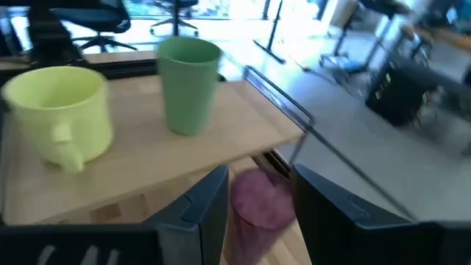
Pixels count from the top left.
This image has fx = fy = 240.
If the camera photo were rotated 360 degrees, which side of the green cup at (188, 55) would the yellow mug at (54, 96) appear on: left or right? Left.
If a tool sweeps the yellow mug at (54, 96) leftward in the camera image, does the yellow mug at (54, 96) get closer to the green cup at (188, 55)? No.
